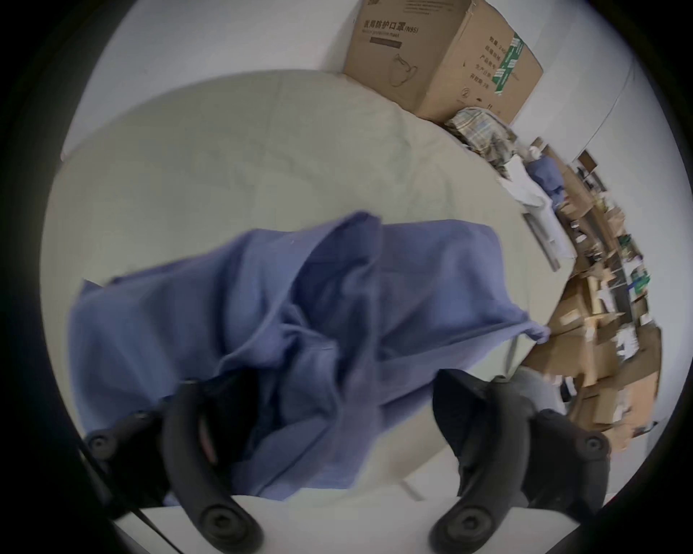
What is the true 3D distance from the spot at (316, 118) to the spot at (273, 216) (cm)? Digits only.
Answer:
25.6
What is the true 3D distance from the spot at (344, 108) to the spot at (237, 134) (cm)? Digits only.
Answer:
24.9
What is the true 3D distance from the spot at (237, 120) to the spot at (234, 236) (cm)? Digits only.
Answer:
26.7
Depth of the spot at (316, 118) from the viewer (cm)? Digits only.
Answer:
28.7
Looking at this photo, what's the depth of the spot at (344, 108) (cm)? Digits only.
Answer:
34.2
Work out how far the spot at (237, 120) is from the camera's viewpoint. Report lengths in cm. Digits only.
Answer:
24.5
